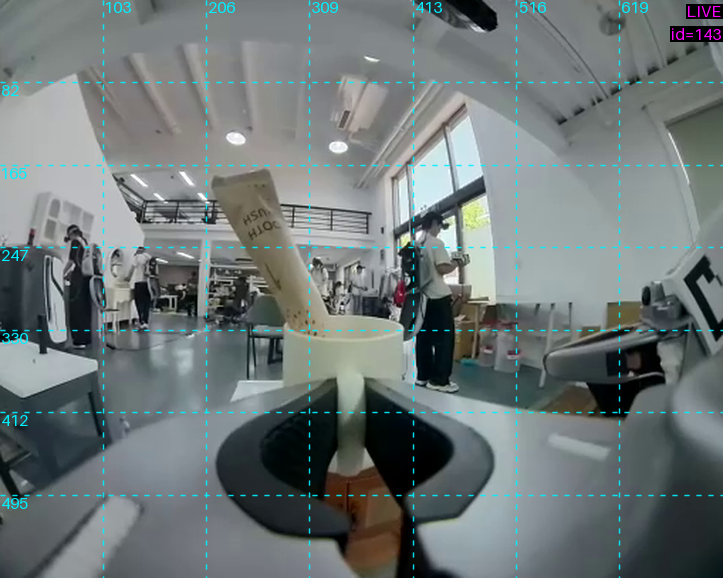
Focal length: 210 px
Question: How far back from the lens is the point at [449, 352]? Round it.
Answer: Roughly 1.8 m

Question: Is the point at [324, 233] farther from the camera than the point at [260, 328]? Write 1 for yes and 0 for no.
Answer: 1

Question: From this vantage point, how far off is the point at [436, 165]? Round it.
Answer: Roughly 4.3 m

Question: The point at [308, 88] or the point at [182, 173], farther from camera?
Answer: The point at [182, 173]

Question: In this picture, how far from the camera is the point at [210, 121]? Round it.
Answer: Roughly 4.5 m

